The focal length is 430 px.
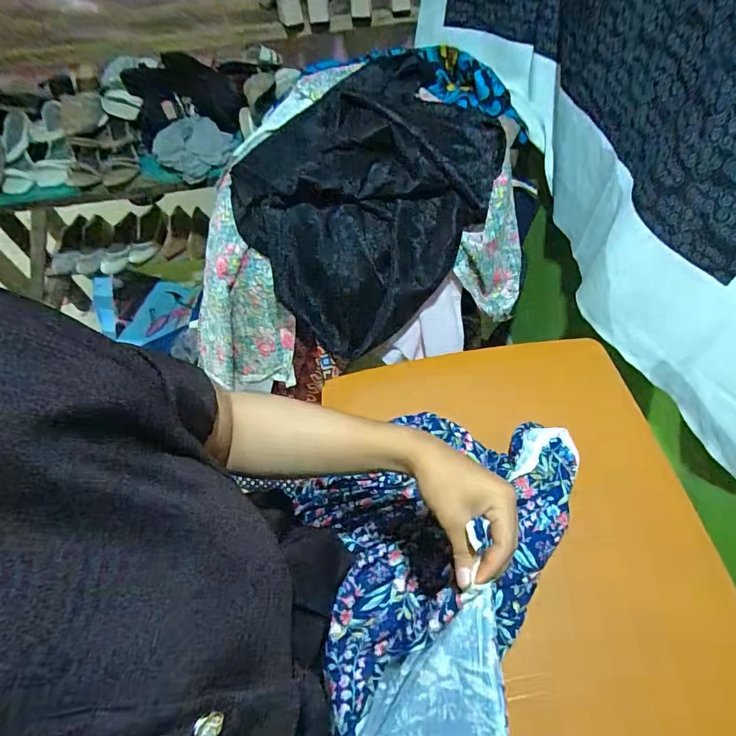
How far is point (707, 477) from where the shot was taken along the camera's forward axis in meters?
0.731

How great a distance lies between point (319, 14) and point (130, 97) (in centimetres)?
52.0

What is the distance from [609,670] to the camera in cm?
49.4

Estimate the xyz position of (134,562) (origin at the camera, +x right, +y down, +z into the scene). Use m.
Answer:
(-0.101, 0.086, 0.193)

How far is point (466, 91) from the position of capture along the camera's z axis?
2.646 ft

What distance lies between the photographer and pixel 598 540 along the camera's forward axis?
551 mm

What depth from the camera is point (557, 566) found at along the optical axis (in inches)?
22.28

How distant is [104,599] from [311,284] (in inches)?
25.30

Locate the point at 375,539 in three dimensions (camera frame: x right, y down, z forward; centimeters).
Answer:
(1.1, 21.3, 52.3)

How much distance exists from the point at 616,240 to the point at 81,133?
4.153ft

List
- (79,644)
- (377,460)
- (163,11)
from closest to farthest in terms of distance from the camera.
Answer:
(79,644), (377,460), (163,11)

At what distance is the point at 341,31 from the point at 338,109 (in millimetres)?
456

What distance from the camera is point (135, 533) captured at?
0.644 ft

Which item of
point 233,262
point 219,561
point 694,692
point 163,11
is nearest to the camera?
point 219,561

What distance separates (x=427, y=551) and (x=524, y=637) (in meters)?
0.183

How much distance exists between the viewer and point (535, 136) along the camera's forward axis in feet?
3.344

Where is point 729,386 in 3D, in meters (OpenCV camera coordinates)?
(0.524, 0.027, 0.577)

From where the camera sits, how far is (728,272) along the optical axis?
0.530 meters

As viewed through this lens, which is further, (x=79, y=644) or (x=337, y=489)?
(x=337, y=489)

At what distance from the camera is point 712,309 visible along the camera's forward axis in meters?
0.574

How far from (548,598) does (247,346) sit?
2.329 feet

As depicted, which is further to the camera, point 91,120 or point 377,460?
point 91,120

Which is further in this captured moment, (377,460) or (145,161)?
(145,161)
